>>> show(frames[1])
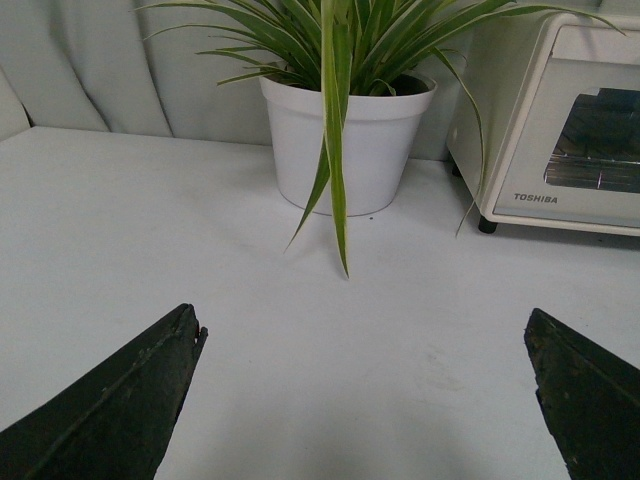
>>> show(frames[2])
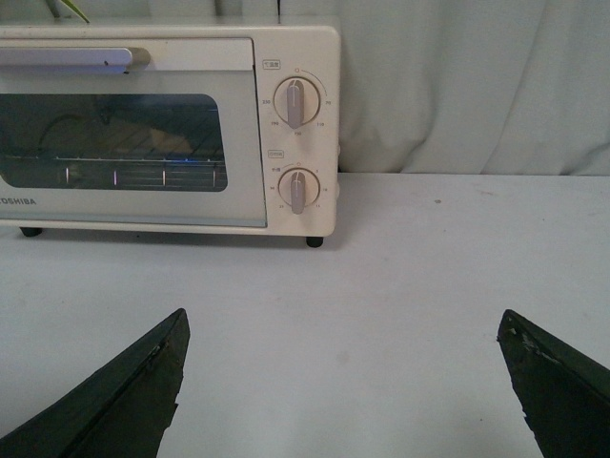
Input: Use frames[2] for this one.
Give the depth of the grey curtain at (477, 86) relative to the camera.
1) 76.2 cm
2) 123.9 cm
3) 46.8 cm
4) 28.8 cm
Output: 3)
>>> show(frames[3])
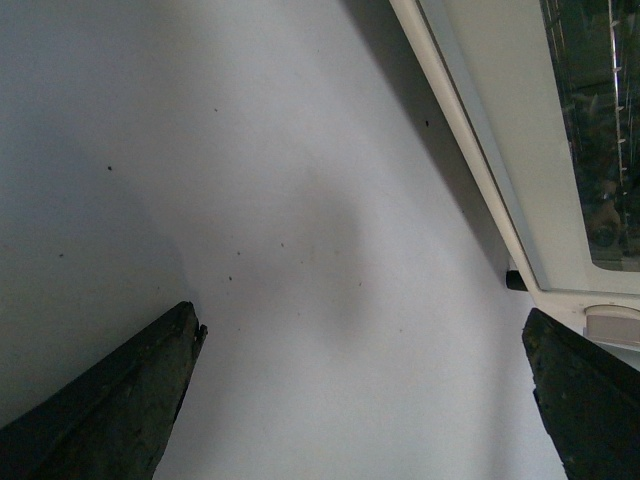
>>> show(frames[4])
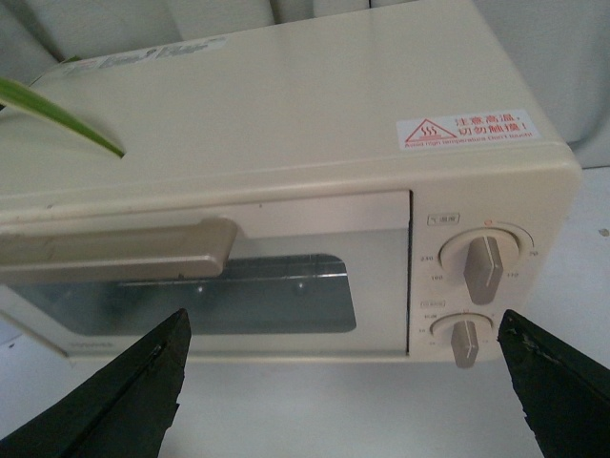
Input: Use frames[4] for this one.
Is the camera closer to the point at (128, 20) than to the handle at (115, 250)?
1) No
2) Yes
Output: 1)
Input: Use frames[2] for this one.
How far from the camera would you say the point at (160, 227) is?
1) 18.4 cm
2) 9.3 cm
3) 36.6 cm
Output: 3)
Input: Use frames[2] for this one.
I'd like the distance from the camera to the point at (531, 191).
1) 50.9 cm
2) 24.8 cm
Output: 1)
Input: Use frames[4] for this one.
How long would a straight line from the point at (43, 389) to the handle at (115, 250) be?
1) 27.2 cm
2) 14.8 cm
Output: 1)
